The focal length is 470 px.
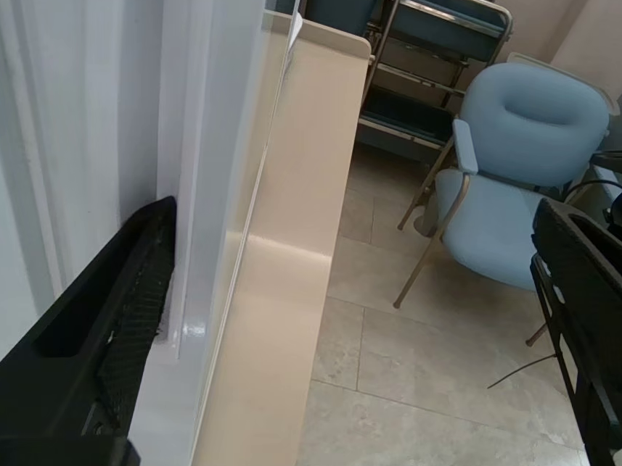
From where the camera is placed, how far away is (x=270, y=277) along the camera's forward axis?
43.7 cm

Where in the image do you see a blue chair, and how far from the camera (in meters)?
[524, 148], 1.621 meters

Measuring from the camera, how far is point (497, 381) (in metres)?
1.64

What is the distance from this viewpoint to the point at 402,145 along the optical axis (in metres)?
2.18

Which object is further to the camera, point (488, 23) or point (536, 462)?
point (488, 23)

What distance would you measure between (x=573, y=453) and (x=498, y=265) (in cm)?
70.4

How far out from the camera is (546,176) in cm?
167.7

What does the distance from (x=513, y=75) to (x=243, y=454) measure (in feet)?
5.22

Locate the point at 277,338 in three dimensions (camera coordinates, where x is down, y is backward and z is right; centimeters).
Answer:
(8.7, -39.0, -2.7)

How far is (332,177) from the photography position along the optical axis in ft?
1.90

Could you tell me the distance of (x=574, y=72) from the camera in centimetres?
194.1

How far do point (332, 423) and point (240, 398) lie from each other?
1102 mm

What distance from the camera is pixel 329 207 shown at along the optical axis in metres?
0.54

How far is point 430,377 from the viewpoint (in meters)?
1.56

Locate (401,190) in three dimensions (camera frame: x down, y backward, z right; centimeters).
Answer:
(-21.1, -229.7, 44.7)

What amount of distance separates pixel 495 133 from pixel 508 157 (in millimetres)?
106

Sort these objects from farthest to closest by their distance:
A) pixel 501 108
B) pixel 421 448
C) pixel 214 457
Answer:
pixel 501 108 → pixel 421 448 → pixel 214 457

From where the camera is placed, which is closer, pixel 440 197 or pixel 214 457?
pixel 214 457
